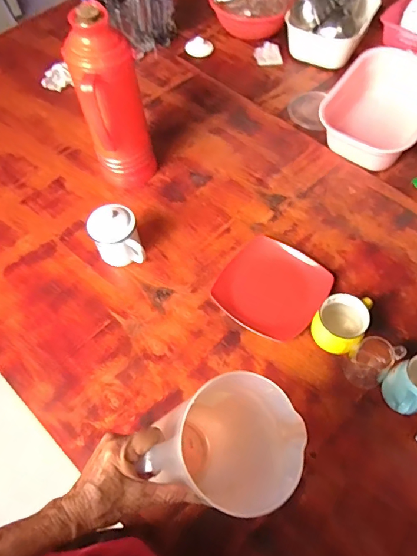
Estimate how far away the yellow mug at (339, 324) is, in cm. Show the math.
Endpoints: (359, 299), (322, 350)
Real size ~ 11.8 cm
Size in pixels = sqrt((359 - 322)**2 + (350 - 299)**2) = 63 px
Focal length ~ 420 px
Distance from the camera = focal length * real size / size in pixels = 420 * 11.8 / 63 = 78.7 cm
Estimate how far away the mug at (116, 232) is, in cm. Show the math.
Endpoints: (105, 204), (123, 267)
Real size ~ 13.5 cm
Size in pixels = sqrt((123 - 105)**2 + (267 - 204)**2) = 66 px
Distance from the camera = focal length * real size / size in pixels = 420 * 13.5 / 66 = 85.9 cm
